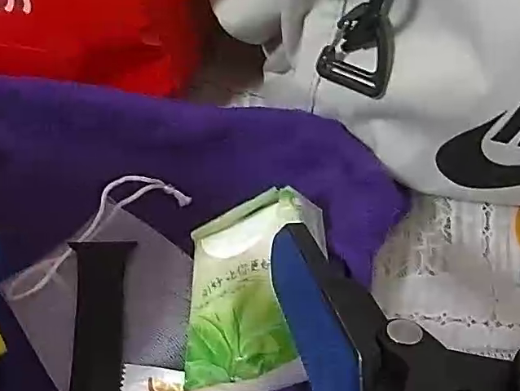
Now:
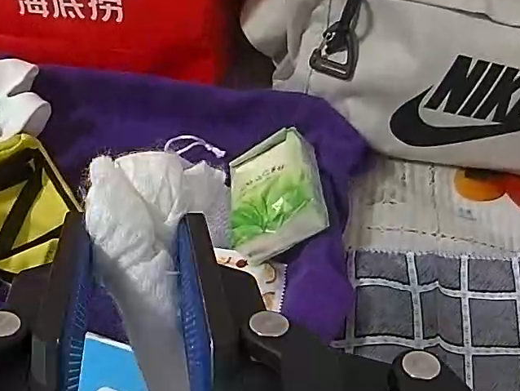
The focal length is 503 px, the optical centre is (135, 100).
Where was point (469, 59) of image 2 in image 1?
out of view
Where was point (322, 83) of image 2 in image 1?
[336, 98]
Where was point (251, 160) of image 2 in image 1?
[225, 231]
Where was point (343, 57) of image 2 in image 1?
[370, 60]
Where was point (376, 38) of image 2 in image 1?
[423, 31]
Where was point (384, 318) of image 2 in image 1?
out of view
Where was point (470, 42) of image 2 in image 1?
out of view
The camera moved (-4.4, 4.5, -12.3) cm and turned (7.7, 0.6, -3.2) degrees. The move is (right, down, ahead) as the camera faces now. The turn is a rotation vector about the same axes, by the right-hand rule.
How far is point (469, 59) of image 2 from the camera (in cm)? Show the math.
Same point in image 1: out of view, so can't triangulate
Depth ≈ 27.4 cm
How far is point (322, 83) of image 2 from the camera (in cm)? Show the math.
Same point in image 1: (336, 98)
Lens distortion: too large to triangulate
Depth ≈ 33.6 cm
